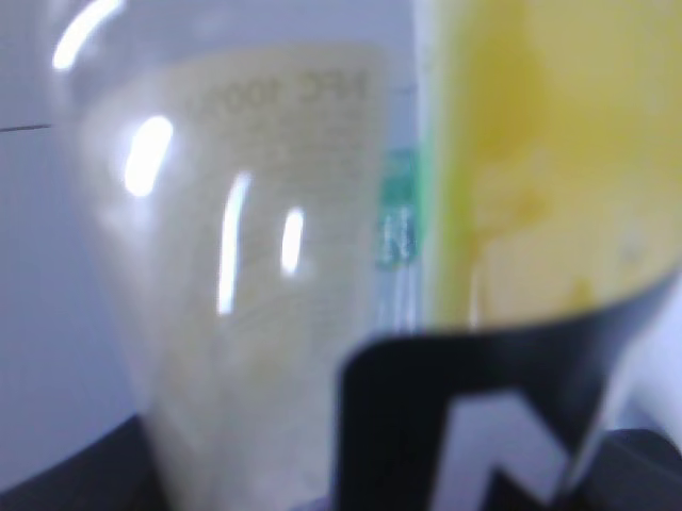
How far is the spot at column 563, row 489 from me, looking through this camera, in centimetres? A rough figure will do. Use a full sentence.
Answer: The z-distance from the camera to the spot at column 563, row 489 is 7 centimetres.
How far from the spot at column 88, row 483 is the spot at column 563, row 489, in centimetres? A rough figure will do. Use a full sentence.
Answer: Measured point to point, the spot at column 563, row 489 and the spot at column 88, row 483 are 6 centimetres apart.
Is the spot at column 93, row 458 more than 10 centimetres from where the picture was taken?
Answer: no
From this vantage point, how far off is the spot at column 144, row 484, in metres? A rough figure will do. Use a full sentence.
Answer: The distance between the lens and the spot at column 144, row 484 is 0.07 metres.
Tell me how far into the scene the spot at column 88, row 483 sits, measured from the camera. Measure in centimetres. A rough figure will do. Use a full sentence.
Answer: Relative to the camera, the spot at column 88, row 483 sits at a depth of 7 centimetres.
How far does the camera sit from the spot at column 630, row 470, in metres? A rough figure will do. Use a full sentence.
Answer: In this image, the depth of the spot at column 630, row 470 is roughly 0.07 metres.
